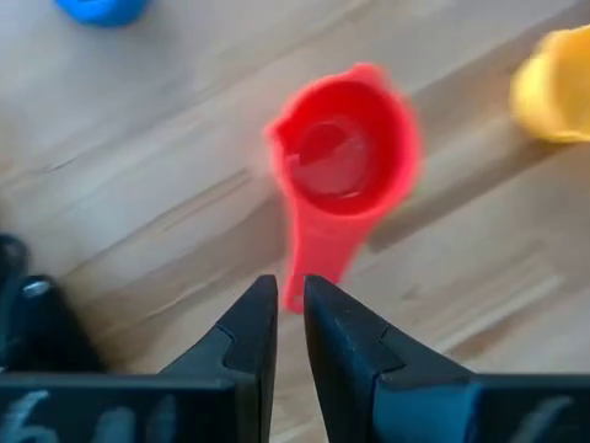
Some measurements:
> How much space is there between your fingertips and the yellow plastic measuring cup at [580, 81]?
30.1cm
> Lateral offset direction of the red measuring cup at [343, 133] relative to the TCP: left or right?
right
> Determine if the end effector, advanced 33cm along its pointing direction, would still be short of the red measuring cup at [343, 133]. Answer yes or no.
no
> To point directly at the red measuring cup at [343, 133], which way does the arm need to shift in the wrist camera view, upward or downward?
up
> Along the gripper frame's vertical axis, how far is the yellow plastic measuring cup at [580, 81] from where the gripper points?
5.6cm up
